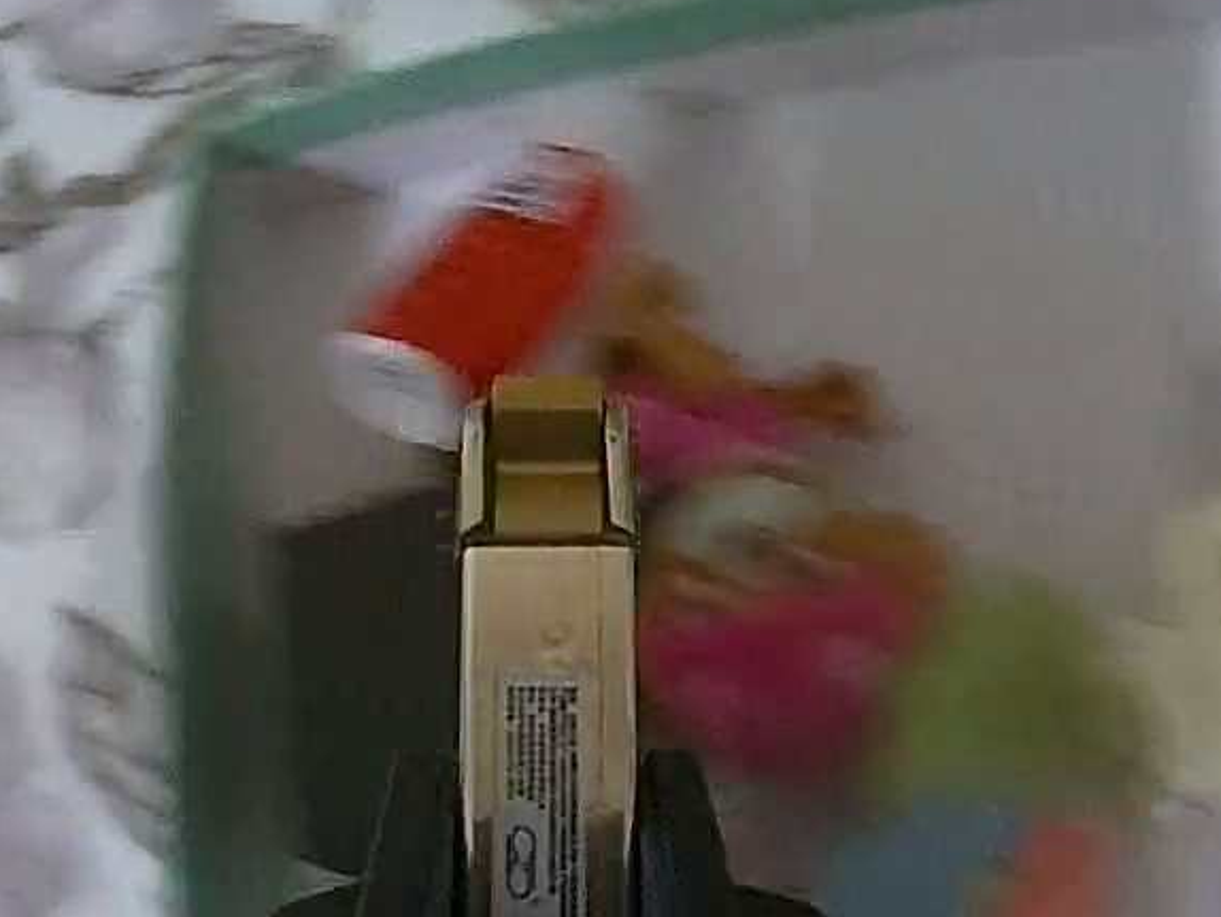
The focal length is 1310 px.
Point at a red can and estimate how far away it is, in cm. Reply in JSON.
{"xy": [475, 303], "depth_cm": 19.2}
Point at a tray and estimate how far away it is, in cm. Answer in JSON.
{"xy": [924, 169], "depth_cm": 22.1}
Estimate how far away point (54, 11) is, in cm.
29.3
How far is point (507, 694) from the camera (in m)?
0.106
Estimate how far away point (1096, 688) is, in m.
0.177
